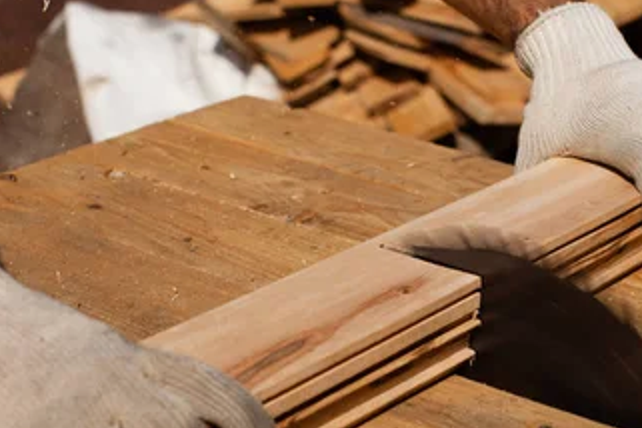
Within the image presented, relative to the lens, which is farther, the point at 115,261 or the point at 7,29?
the point at 7,29

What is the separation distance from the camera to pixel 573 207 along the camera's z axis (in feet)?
7.34

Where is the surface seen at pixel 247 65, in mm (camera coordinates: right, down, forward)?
(-273, -552, 5131)

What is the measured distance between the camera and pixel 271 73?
16.5ft

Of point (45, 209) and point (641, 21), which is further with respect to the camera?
point (641, 21)

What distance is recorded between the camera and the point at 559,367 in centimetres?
204

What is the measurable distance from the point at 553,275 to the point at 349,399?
491 mm

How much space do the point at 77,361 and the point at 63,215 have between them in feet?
3.05

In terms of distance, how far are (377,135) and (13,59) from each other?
2509 millimetres

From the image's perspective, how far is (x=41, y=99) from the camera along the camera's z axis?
472 cm

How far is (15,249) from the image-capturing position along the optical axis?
2.39m

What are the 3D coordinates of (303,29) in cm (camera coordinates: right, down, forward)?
(-6, -68, 507)

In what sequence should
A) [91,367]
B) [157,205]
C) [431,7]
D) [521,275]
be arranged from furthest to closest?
[431,7] → [157,205] → [521,275] → [91,367]

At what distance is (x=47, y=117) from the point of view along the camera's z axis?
184 inches

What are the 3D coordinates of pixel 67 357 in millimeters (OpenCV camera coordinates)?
(-298, 169, 1626)

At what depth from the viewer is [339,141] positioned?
2857 millimetres

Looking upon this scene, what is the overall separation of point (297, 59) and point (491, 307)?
2938 mm

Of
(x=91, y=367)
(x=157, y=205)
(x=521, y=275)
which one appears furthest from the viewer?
(x=157, y=205)

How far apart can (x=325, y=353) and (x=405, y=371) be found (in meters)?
0.15

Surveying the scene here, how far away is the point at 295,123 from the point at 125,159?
1.31 ft

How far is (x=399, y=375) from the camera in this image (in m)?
1.86

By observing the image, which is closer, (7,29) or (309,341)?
(309,341)

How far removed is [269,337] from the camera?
1.81 meters
